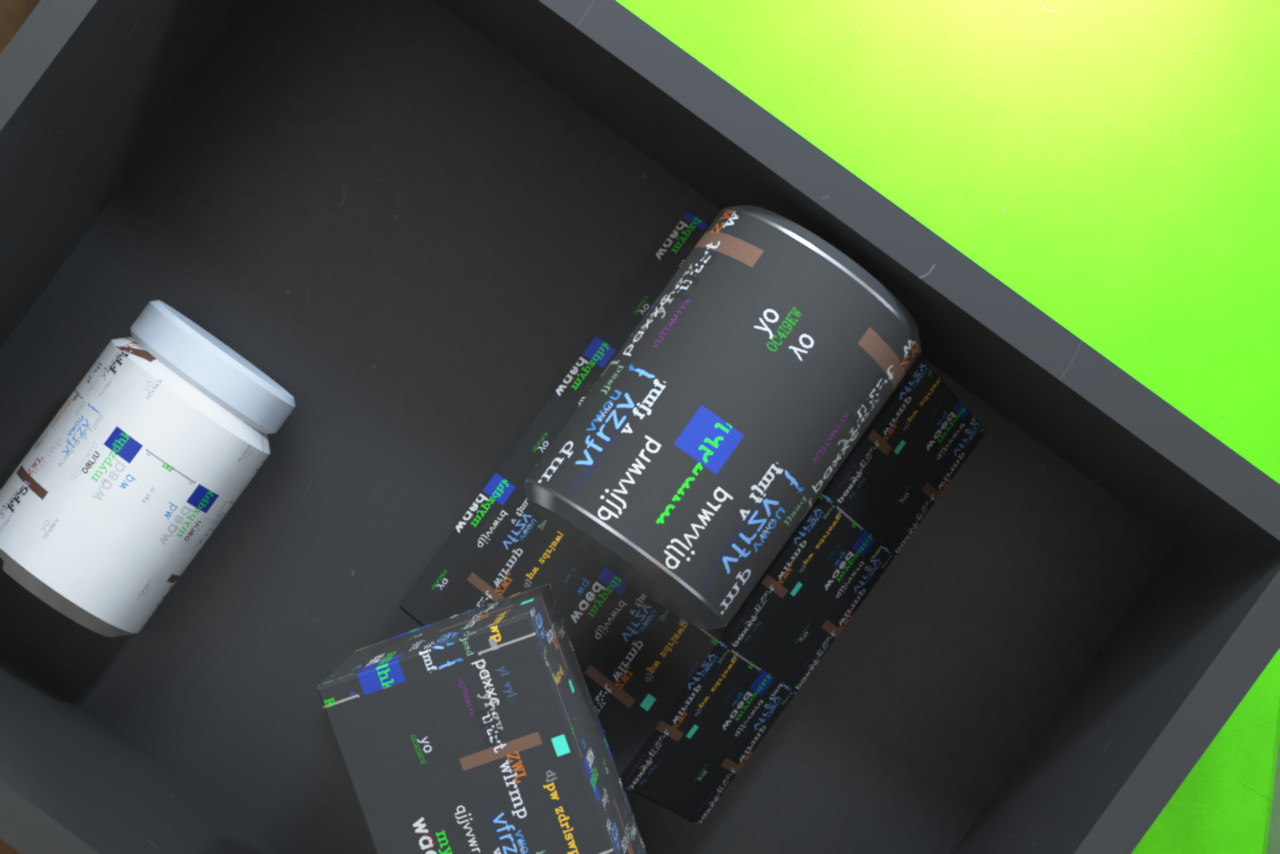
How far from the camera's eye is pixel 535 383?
0.942 m

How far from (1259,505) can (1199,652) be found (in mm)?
51

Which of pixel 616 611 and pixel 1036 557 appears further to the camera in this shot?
pixel 1036 557

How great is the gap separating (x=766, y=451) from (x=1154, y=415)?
113mm

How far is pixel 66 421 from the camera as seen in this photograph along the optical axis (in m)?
0.888

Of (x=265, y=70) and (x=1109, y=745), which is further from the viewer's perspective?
(x=265, y=70)

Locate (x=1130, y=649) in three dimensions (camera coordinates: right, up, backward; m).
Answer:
(0.163, -0.074, -0.891)

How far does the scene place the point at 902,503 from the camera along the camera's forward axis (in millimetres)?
873

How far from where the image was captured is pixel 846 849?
93.8 centimetres

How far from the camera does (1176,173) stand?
94.9cm

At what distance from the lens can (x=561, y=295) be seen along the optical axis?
37.14 inches

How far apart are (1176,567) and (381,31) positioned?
1.094ft

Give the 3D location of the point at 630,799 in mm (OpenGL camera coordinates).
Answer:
(-3, -130, -938)

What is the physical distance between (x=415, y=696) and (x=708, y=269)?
0.152 meters

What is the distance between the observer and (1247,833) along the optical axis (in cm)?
94.2

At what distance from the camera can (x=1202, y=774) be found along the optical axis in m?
0.942

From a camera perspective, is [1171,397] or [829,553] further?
[1171,397]
